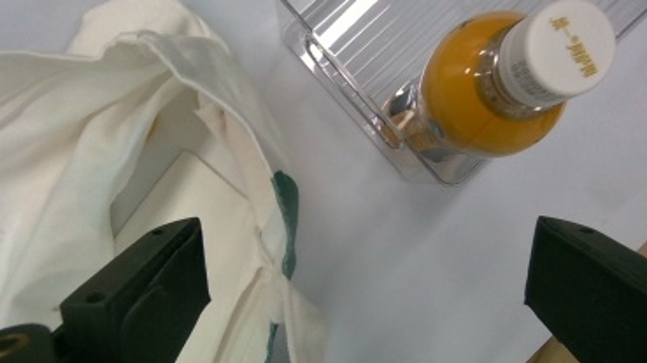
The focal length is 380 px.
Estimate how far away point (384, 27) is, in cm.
27.4
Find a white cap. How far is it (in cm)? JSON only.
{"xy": [558, 48], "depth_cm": 11.5}
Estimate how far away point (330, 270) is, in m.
0.29
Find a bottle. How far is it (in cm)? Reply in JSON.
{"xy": [514, 64], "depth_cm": 12.2}
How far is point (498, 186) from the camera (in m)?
0.29
